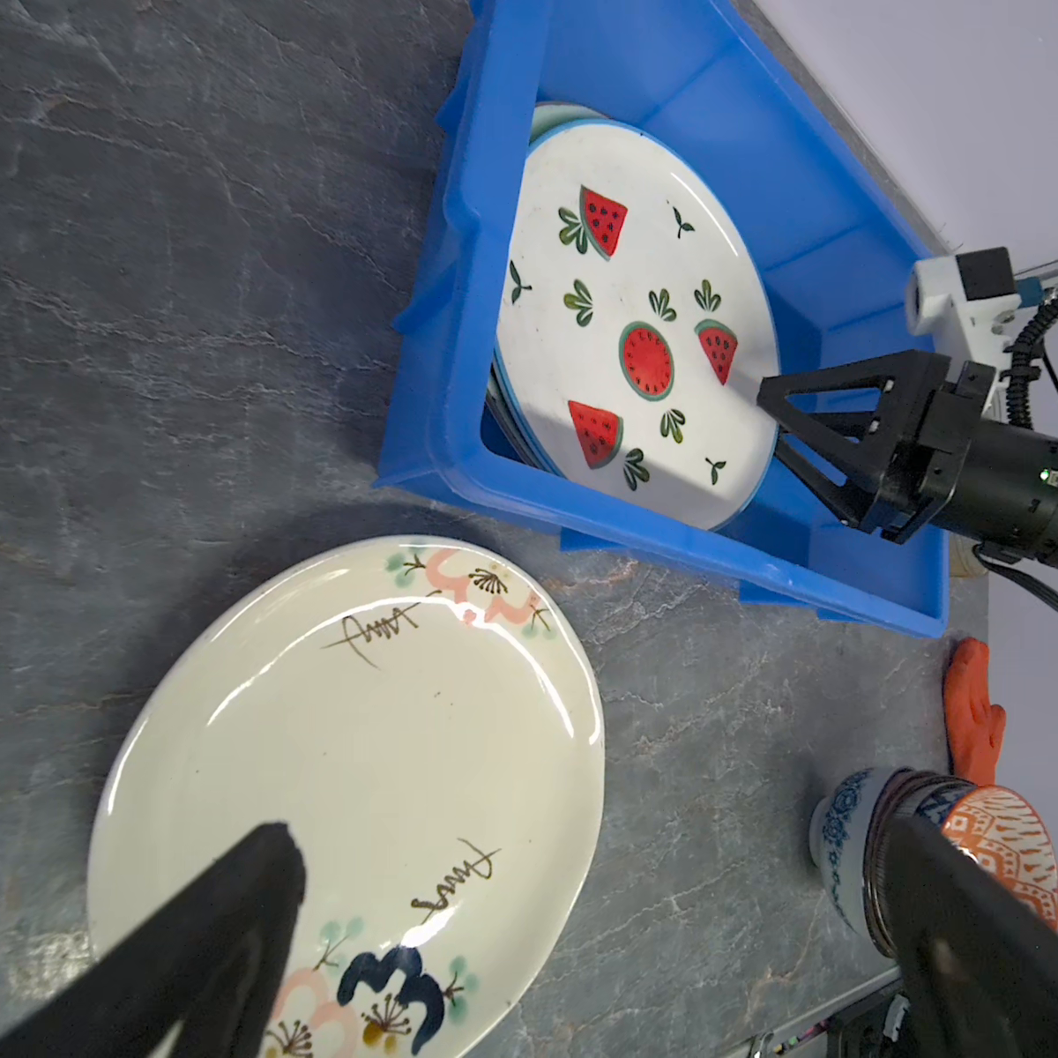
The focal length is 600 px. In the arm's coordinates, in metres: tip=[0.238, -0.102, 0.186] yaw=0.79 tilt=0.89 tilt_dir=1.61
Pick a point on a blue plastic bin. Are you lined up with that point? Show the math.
Blue plastic bin: at (666, 63)
Where the gripper would land if it went straight down: (279, 715)
Gap right in the picture: about 0.142 m
Gap up in the picture: about 0.289 m
Picture right, in the arm's axes = (cos(yaw), sin(yaw)) = (cos(0.79), sin(0.79)) = (0.704, 0.710)
Picture up, in the arm's axes = (-sin(yaw), cos(yaw)) = (-0.710, 0.704)
Move = gap right * picture right + gap up * picture up = 0.142 * (0.704, 0.710) + 0.289 * (-0.710, 0.704) = (-0.105, 0.304) m
Goal = tip + move = (0.238, -0.102) + (-0.105, 0.304) = (0.133, 0.202) m
Distance to move = sqrt((-0.105)^2 + 0.304^2) = 0.322 m
Lined up (within 0.02 m)? 0.322 >= 0.02, so no
